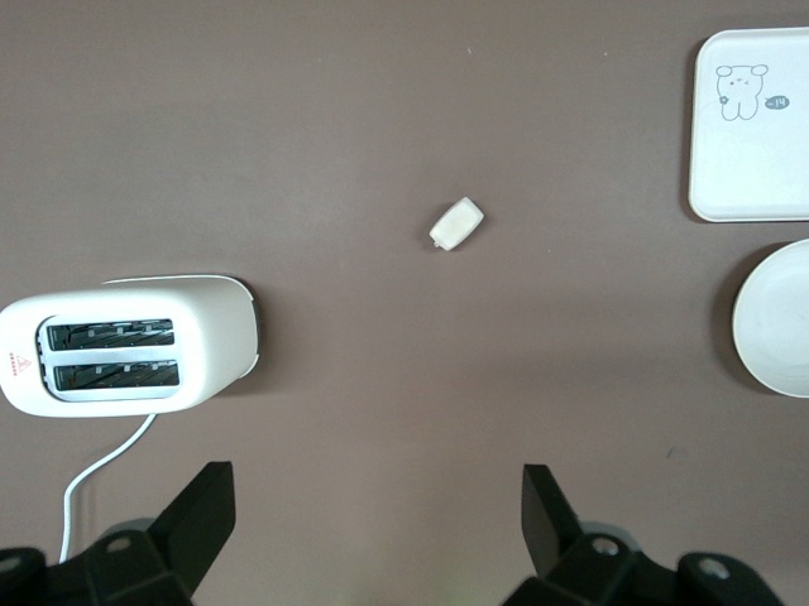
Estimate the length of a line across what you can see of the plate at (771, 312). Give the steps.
Physical size: about 16.7 cm
Edge pixels: (771, 255), (771, 388)
Size in pixels = 388 - 255 = 133 px
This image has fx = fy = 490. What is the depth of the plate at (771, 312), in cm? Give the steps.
Depth = focal length * physical size / size in pixels = 490 * 16.7 / 133 = 61.5 cm
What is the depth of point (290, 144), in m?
0.60
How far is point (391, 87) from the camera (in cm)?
59.1
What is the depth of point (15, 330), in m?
0.48
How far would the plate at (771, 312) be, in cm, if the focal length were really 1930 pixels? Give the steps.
Depth = focal length * physical size / size in pixels = 1930 * 16.7 / 133 = 242.3 cm
